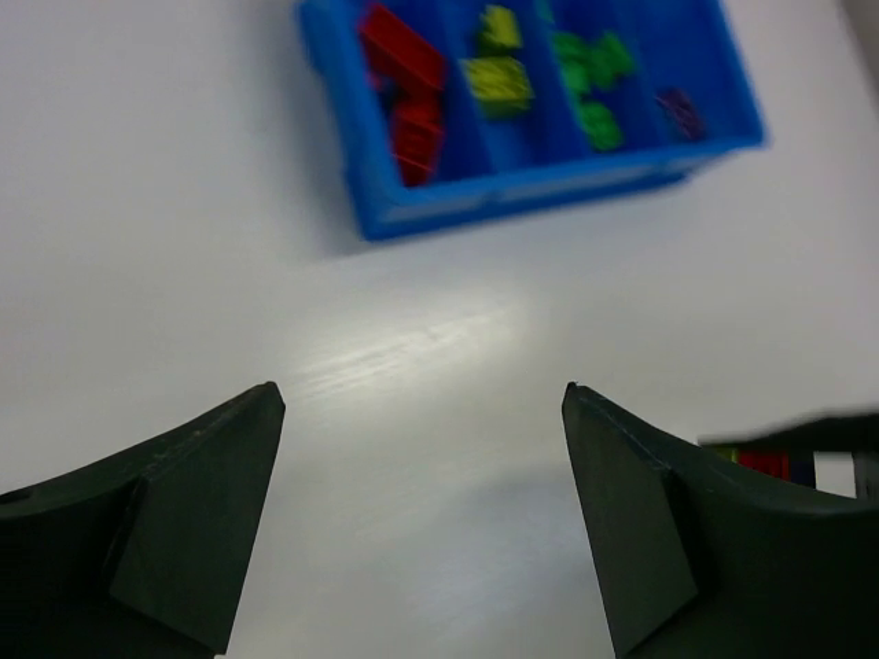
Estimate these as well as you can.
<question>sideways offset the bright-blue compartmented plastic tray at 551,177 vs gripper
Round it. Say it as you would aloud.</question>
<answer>Right: three inches.</answer>
